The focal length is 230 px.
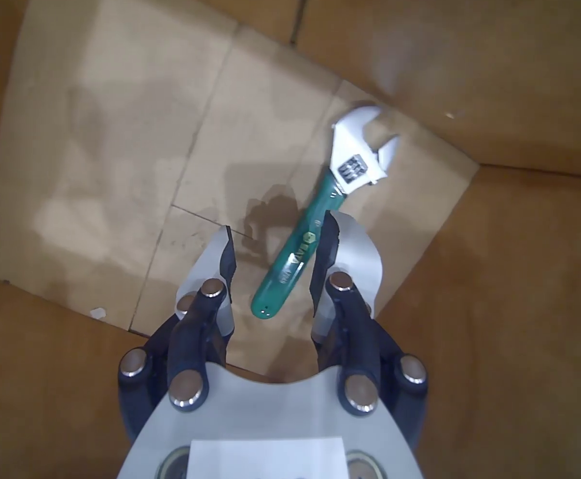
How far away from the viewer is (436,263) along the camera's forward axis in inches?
6.19

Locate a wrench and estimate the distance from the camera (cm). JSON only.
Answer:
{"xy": [287, 270], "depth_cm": 15.9}

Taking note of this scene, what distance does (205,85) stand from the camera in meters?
0.123

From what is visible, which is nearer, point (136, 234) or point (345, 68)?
point (345, 68)

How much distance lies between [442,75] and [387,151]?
0.051 m

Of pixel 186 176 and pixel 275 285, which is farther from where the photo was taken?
pixel 275 285

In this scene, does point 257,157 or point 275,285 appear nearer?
point 257,157

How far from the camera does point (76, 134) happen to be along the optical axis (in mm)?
125

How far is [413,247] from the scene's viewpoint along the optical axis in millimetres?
169

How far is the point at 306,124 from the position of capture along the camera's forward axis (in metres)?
0.136

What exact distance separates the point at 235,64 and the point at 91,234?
0.142m

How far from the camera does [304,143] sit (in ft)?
0.456

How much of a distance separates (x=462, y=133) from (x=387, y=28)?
0.077m

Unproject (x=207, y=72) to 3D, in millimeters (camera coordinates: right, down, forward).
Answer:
(-47, -92, 121)

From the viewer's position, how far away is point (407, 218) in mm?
161

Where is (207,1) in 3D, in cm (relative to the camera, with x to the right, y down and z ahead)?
(-4.3, -12.4, 10.8)

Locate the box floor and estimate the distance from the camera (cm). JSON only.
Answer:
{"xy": [124, 129], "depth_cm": 12.7}

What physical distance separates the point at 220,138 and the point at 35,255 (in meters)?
0.156

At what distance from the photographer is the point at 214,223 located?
5.94 inches
